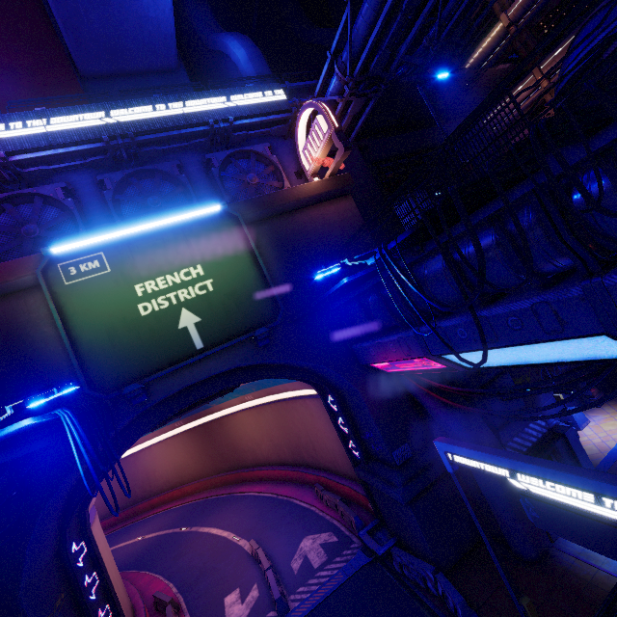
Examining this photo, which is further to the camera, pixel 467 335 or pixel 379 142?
pixel 379 142

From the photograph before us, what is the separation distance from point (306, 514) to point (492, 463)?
19987 millimetres

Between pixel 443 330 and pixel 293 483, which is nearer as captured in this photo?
pixel 443 330

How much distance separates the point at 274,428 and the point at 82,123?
86.6 feet

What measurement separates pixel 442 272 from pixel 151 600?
93.9 ft

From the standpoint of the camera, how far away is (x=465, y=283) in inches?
307

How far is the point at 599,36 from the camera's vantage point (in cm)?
1066

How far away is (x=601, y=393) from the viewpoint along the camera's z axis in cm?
1916

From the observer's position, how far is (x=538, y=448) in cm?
1385

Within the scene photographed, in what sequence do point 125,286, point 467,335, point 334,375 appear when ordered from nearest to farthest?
point 467,335 → point 125,286 → point 334,375

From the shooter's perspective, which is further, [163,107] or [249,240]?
[163,107]

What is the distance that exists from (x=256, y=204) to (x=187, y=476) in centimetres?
3911

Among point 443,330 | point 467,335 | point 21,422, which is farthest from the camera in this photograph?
point 443,330

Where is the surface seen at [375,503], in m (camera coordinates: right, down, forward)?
(3.92, 11.41, 18.03)

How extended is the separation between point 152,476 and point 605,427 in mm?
47539

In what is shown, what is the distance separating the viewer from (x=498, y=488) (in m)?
12.2

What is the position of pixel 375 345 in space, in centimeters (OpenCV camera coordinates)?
(275, 153, 1268)

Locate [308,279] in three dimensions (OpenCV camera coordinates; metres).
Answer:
(-0.02, -1.42, 14.86)

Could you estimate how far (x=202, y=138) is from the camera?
16859 millimetres

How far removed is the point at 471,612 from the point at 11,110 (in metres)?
36.8

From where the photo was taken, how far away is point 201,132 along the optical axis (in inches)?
676

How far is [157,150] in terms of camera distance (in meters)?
16.1

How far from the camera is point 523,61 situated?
5.09 m
